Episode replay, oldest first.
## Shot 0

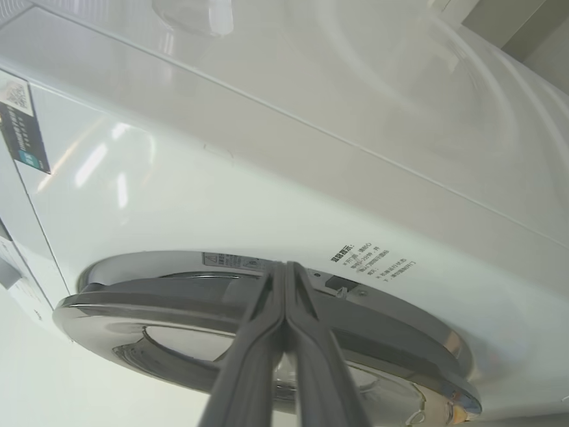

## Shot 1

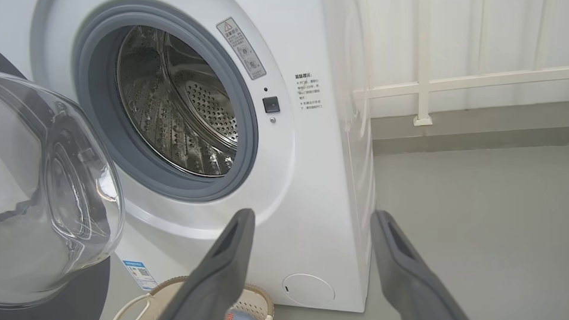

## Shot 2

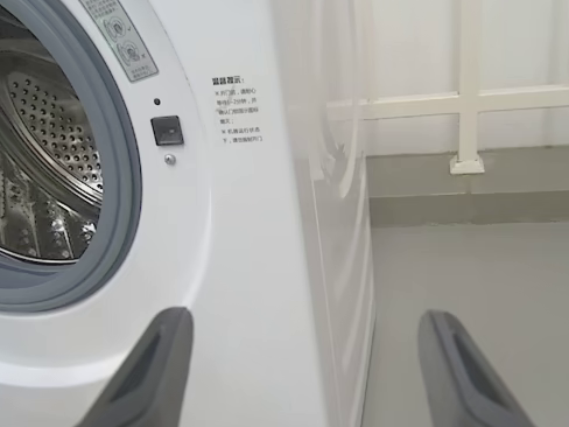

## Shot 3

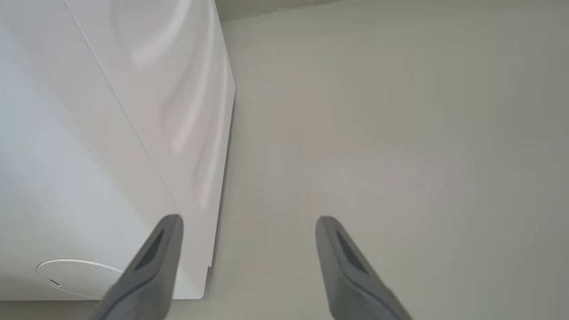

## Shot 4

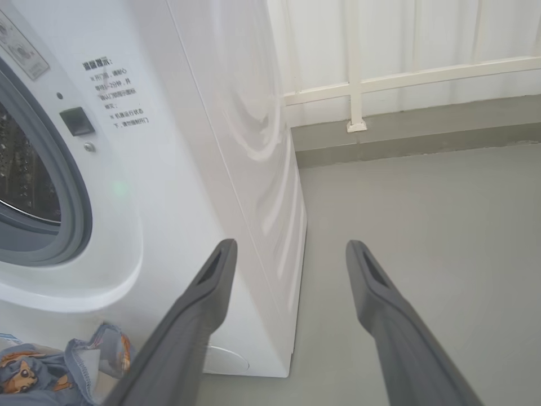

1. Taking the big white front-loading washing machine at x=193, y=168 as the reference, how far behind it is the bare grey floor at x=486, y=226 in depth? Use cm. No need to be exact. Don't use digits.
Thirty-eight centimetres.
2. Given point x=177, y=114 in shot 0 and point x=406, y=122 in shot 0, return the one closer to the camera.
Point x=177, y=114 in shot 0.
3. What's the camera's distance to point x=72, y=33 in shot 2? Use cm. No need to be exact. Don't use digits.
Thirty-nine centimetres.
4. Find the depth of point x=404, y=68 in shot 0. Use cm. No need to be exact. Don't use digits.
Twenty-two centimetres.
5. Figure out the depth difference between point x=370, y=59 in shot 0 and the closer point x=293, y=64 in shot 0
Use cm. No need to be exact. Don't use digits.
Three centimetres.
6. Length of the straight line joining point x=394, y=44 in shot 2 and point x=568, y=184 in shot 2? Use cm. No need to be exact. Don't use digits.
Forty-three centimetres.
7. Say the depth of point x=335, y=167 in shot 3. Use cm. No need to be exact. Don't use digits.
Forty-nine centimetres.
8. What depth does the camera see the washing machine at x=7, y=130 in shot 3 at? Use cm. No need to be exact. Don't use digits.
Sixteen centimetres.
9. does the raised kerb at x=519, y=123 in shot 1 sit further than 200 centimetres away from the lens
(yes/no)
No.
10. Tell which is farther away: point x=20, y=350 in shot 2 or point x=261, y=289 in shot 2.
Point x=20, y=350 in shot 2.
